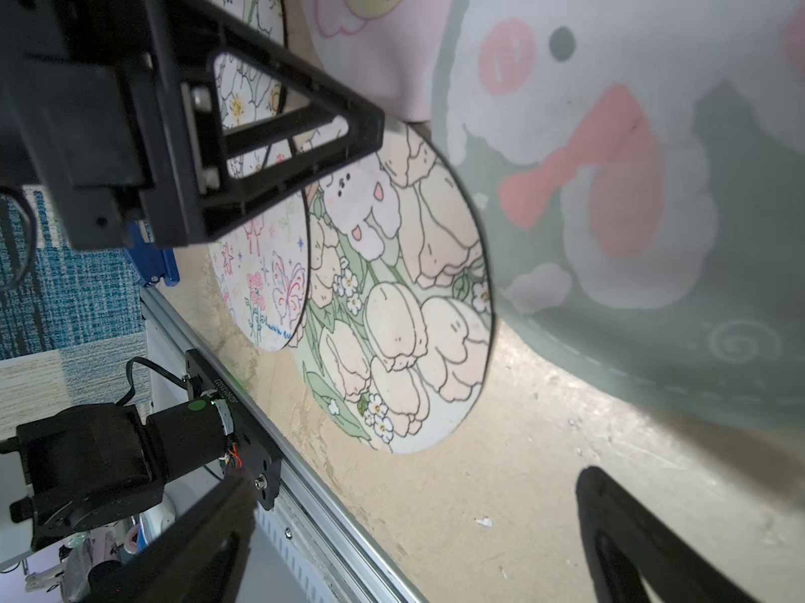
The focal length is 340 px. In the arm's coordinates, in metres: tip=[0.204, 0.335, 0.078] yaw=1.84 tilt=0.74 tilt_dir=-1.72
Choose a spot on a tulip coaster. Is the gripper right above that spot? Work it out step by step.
Tulip coaster: at (399, 293)
Going straight down, the gripper lands at: (516, 403)
Offset right in the picture: about -0.067 m
Offset up in the picture: about 0.037 m
Picture right, in the arm's axes = (cos(yaw), sin(yaw)) = (cos(1.84), sin(1.84)) = (-0.266, 0.964)
Picture up, in the arm's axes = (-sin(yaw), cos(yaw)) = (-0.964, -0.266)
Move = offset right * picture right + offset up * picture up = -0.067 * (-0.266, 0.964) + 0.037 * (-0.964, -0.266) = (-0.018, -0.074) m
New position = tip + move = (0.204, 0.335) + (-0.018, -0.074) = (0.186, 0.261) m
Length of the move = sqrt((-0.018)^2 + (-0.074)^2) = 0.076 m
Lined up (within 0.02 m)? 0.076 >= 0.02, so no
